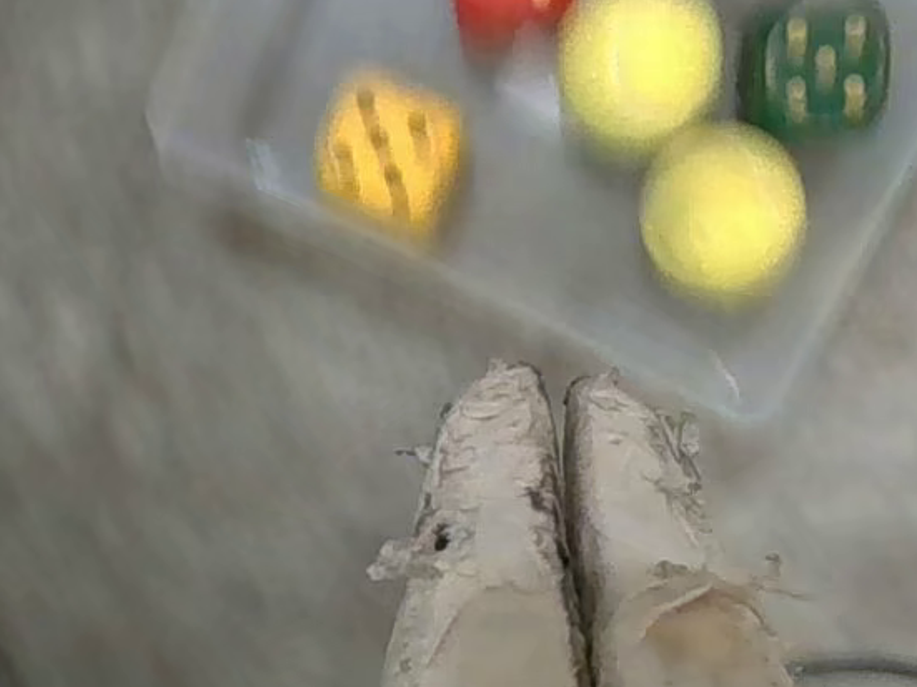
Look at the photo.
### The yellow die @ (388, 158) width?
2.2 inches.

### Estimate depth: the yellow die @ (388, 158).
16.6 inches.

